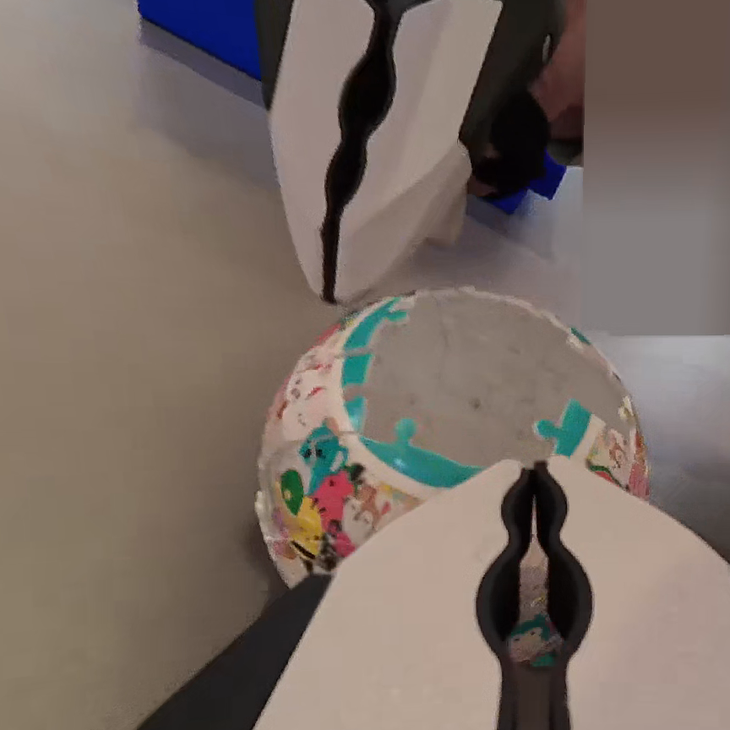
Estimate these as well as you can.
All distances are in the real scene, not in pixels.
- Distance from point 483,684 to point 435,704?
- Around 0.6 centimeters.
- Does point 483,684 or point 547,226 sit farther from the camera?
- Point 547,226.
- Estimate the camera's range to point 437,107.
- Around 21.0 centimeters.
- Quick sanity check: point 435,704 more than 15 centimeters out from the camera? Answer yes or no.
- No.
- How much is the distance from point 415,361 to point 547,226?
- Around 38.9 centimeters.
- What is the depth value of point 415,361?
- Around 18.9 centimeters.
